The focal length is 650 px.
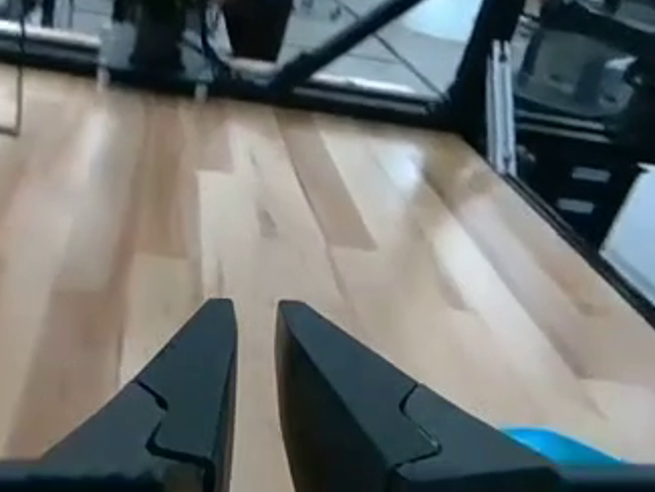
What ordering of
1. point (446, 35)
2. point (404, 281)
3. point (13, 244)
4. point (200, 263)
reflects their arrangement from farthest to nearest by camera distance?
point (446, 35)
point (404, 281)
point (200, 263)
point (13, 244)

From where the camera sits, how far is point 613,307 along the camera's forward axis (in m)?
0.53

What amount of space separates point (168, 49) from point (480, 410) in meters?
0.53

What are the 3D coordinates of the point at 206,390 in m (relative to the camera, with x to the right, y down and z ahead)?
(-0.014, 0.016, 0.072)

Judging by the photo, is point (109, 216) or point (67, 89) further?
point (67, 89)

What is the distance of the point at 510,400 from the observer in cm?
39.4

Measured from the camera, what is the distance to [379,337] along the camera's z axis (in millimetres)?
412

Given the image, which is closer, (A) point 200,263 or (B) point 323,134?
(A) point 200,263

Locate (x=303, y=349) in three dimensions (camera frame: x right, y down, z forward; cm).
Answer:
(-0.3, 1.4, 8.7)

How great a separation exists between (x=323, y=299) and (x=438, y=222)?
0.19m

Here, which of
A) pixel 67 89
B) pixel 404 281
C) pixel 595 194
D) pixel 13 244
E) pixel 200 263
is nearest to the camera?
pixel 13 244

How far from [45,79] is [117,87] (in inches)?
3.16

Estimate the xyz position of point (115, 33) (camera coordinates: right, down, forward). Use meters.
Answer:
(-0.258, -0.261, 0.759)

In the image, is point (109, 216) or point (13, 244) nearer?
point (13, 244)

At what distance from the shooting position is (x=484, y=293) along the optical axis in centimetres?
49.7

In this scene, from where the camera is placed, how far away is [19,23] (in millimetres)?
742

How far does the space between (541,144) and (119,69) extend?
1.717 feet

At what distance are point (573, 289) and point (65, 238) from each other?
0.38 meters

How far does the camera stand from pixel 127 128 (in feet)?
1.98

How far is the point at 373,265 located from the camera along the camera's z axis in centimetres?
49.1

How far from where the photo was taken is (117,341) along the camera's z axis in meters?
0.34

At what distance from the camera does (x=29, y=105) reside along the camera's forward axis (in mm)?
595
